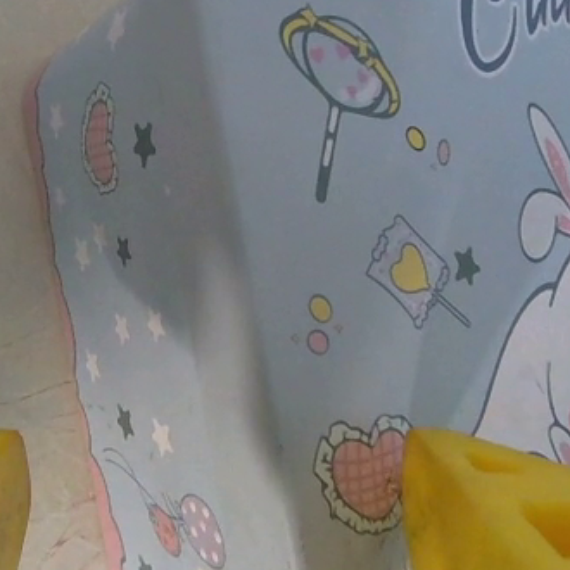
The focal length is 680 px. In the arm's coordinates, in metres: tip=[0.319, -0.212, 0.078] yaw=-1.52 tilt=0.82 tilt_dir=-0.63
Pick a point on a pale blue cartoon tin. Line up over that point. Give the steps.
Pale blue cartoon tin: at (354, 209)
Spot straight below the gripper: (211, 467)
Gap right in the image ≈ 0.011 m
Gap up in the image ≈ 0.034 m
Image right, in the arm's axes = (cos(yaw), sin(yaw)) = (cos(-1.52), sin(-1.52)) = (0.051, -0.999)
Image up, in the arm's axes = (-sin(yaw), cos(yaw)) = (0.999, 0.051)
Move = gap right × image right + gap up × image up = 0.011 × (0.051, -0.999) + 0.034 × (0.999, 0.051) = (0.035, -0.009) m
New position = tip + move = (0.319, -0.212) + (0.035, -0.009) = (0.354, -0.221) m
Length of the move = √(0.035² + (-0.009)²) = 0.036 m
Already lined up (within 0.02 m)? 0.036 ≥ 0.02, so no
